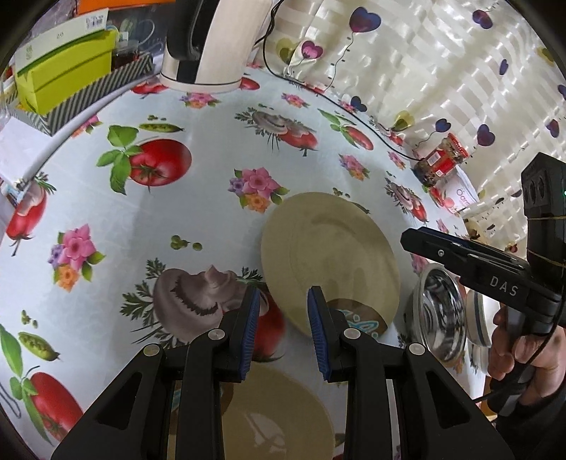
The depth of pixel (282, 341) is 15.1 cm.
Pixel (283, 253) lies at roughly 17.0 cm from the camera.
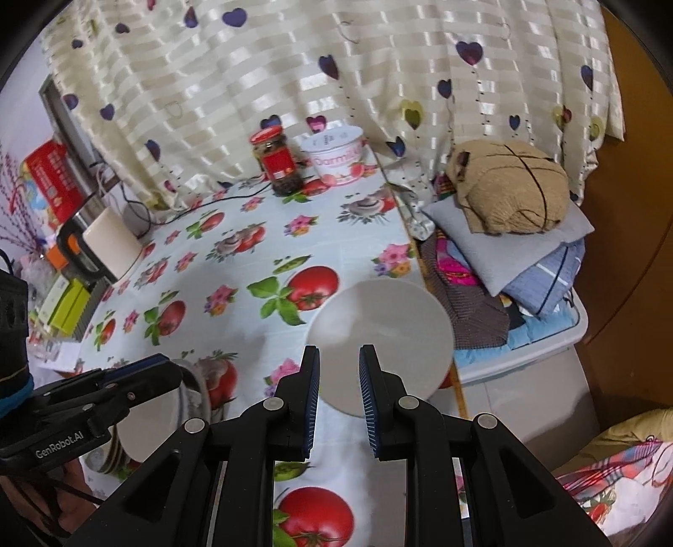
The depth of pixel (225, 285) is 36.2 cm.
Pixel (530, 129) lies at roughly 46.0 cm from the camera.
